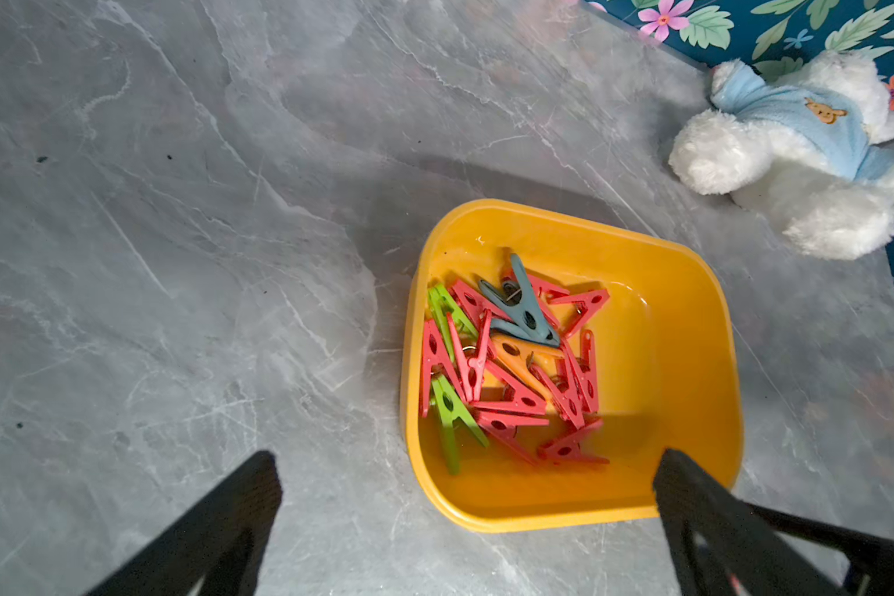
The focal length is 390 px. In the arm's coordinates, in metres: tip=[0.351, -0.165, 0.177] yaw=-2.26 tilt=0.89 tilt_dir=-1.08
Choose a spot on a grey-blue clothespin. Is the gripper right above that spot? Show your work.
Grey-blue clothespin: pixel (530, 328)
Spot straight below the gripper: (361, 423)
Error right in the image ~ 0.107 m
Error up in the image ~ 0.056 m
Image right, in the arm's axes = (cos(yaw), sin(yaw)) = (cos(-2.26), sin(-2.26)) = (-0.636, -0.772)
Image up, in the arm's axes = (-sin(yaw), cos(yaw)) = (0.772, -0.636)
Move = error right * image right + error up * image up = 0.107 * (-0.636, -0.772) + 0.056 * (0.772, -0.636) = (-0.025, -0.118) m
Target = tip + move = (0.351, -0.165) + (-0.025, -0.118) = (0.326, -0.283) m
Length of the move = sqrt((-0.025)**2 + (-0.118)**2) = 0.121 m
Lined up (within 0.02 m)? 0.121 >= 0.02, so no
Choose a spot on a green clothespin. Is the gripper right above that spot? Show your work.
Green clothespin: pixel (453, 410)
Spot straight below the gripper: (361, 423)
Error right in the image ~ 0.053 m
Error up in the image ~ 0.006 m
Image right, in the arm's axes = (cos(yaw), sin(yaw)) = (cos(-2.26), sin(-2.26)) = (-0.636, -0.772)
Image up, in the arm's axes = (-sin(yaw), cos(yaw)) = (0.772, -0.636)
Move = error right * image right + error up * image up = 0.053 * (-0.636, -0.772) + 0.006 * (0.772, -0.636) = (-0.029, -0.045) m
Target = tip + move = (0.351, -0.165) + (-0.029, -0.045) = (0.322, -0.210) m
Length of the move = sqrt((-0.029)**2 + (-0.045)**2) = 0.054 m
Lined up (within 0.02 m)? 0.054 >= 0.02, so no
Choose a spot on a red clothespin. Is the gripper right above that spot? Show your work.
Red clothespin: pixel (561, 449)
Spot straight below the gripper: (361, 423)
Error right in the image ~ 0.140 m
Error up in the image ~ -0.021 m
Image right, in the arm's axes = (cos(yaw), sin(yaw)) = (cos(-2.26), sin(-2.26)) = (-0.636, -0.772)
Image up, in the arm's axes = (-sin(yaw), cos(yaw)) = (0.772, -0.636)
Move = error right * image right + error up * image up = 0.140 * (-0.636, -0.772) + (-0.021) * (0.772, -0.636) = (-0.105, -0.095) m
Target = tip + move = (0.351, -0.165) + (-0.105, -0.095) = (0.246, -0.260) m
Length of the move = sqrt((-0.105)**2 + (-0.095)**2) = 0.142 m
Lined up (within 0.02 m)? 0.142 >= 0.02, so no
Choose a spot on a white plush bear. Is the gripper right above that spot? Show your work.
White plush bear: pixel (782, 149)
Spot straight below the gripper: (361, 423)
Error right in the image ~ 0.373 m
Error up in the image ~ 0.227 m
Image right, in the arm's axes = (cos(yaw), sin(yaw)) = (cos(-2.26), sin(-2.26)) = (-0.636, -0.772)
Image up, in the arm's axes = (-sin(yaw), cos(yaw)) = (0.772, -0.636)
Move = error right * image right + error up * image up = 0.373 * (-0.636, -0.772) + 0.227 * (0.772, -0.636) = (-0.062, -0.432) m
Target = tip + move = (0.351, -0.165) + (-0.062, -0.432) = (0.289, -0.597) m
Length of the move = sqrt((-0.062)**2 + (-0.432)**2) = 0.436 m
Lined up (within 0.02 m)? 0.436 >= 0.02, so no
